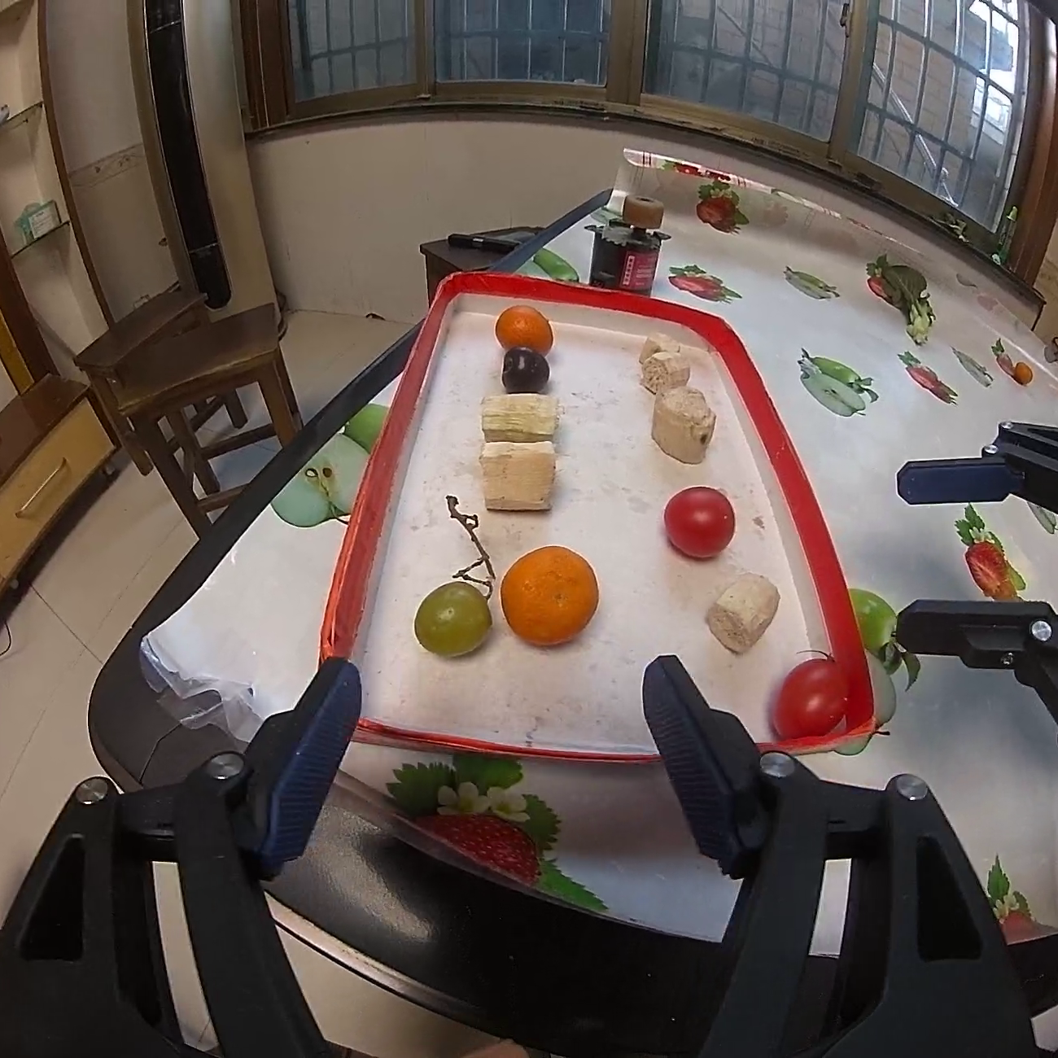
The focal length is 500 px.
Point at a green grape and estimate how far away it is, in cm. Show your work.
Position in the image: (451, 622)
Edge pixels: (425, 648), (480, 593)
Size in the image = √((480 - 425)² + (648 - 593)²) = 78 px
Actual size ≈ 2.8 cm
Depth = focal length · actual size / size in the image = 500 · 2.8 / 78 = 17.9 cm
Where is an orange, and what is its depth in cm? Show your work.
Position in the image: (550, 585)
Edge pixels: (505, 618), (593, 574)
Size in the image = √((593 - 505)² + (618 - 574)²) = 98 px
Actual size ≈ 3.5 cm
Depth = focal length · actual size / size in the image = 500 · 3.5 / 98 = 17.9 cm
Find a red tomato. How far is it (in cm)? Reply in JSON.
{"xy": [699, 516], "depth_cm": 20.2}
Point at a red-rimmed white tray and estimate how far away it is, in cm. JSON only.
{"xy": [514, 696], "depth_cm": 17.8}
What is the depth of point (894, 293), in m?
0.481
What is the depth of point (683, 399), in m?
0.249
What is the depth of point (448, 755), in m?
0.164
